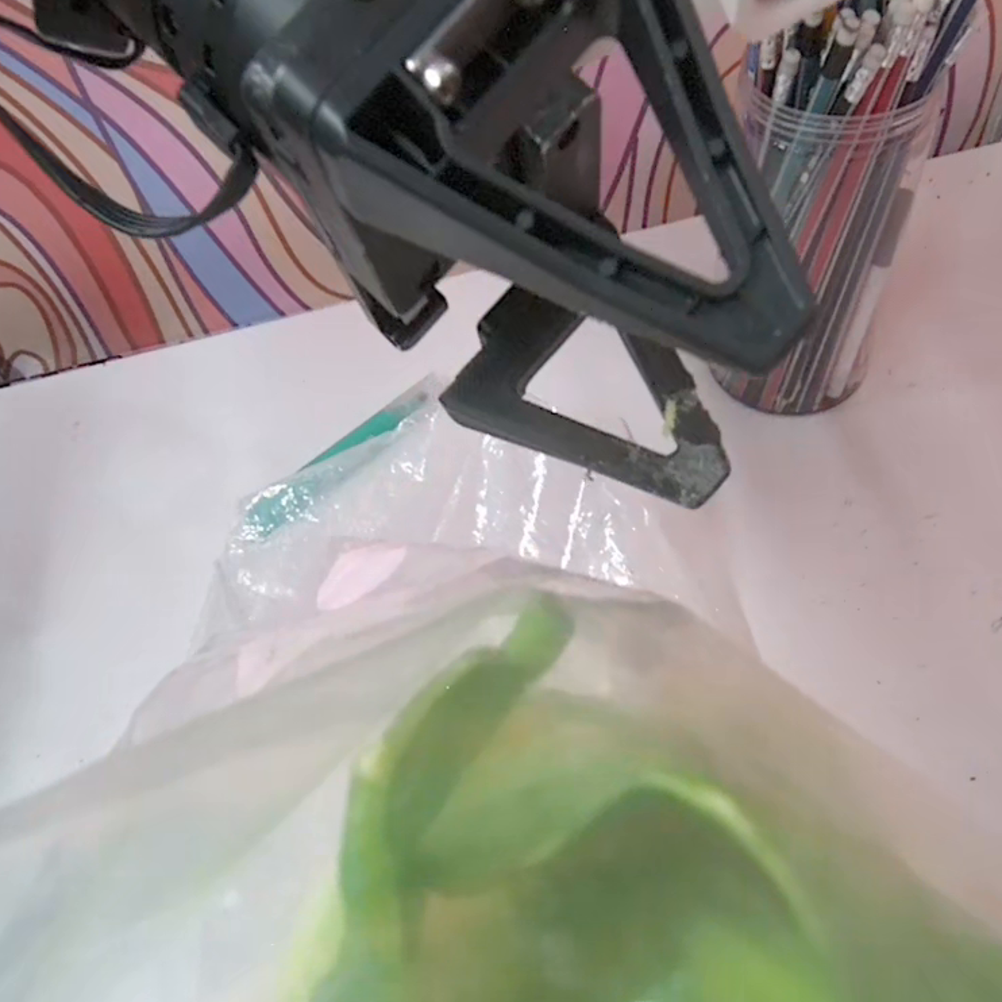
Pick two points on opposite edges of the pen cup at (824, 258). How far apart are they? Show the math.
Real size ≈ 14.1 cm
Edges: (805, 412), (843, 115)
Apparent size = √((843 − 805)² + (412 − 115)²) = 299 px
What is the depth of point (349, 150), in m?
0.14
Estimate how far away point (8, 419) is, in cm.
51.0
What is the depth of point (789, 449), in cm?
46.5
